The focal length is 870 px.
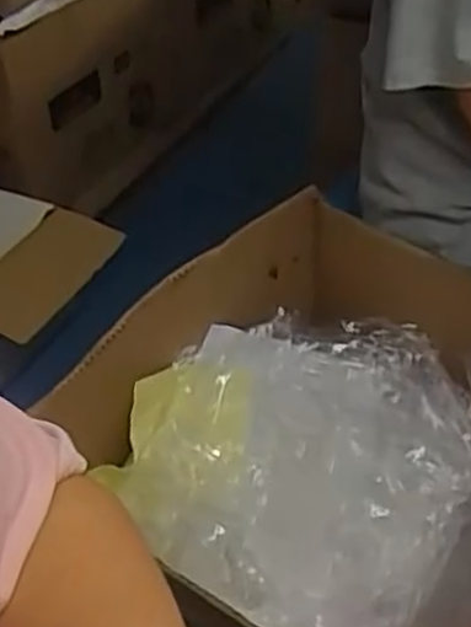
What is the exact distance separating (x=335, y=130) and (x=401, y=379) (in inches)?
31.96

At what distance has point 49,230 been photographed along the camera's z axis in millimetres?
1677

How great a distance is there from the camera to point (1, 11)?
154.0 cm

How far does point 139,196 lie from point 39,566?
1.632 m

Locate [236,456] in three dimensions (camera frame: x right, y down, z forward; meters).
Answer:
(0.001, 0.145, 0.871)

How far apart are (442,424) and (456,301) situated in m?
0.130

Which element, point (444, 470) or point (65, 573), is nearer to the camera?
point (65, 573)

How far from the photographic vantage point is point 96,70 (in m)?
1.867

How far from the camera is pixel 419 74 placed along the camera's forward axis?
730 mm

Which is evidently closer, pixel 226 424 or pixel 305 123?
pixel 226 424

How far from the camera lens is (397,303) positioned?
86.5cm

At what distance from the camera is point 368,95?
911mm

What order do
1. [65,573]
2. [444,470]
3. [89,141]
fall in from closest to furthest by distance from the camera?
[65,573] < [444,470] < [89,141]

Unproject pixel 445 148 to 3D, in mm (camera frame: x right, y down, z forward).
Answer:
(200, -157, 864)

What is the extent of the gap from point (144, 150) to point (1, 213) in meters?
0.401

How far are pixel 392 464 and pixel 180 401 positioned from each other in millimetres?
220

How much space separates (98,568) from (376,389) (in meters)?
0.580

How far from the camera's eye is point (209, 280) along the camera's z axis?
953 mm

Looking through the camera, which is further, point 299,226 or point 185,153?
point 185,153

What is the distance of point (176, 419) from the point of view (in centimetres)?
87.7

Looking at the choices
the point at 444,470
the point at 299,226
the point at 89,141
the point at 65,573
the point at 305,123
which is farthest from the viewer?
the point at 89,141

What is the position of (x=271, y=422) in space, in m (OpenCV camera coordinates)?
(0.035, 0.109, 0.869)

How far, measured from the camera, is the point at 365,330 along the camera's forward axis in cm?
86.9
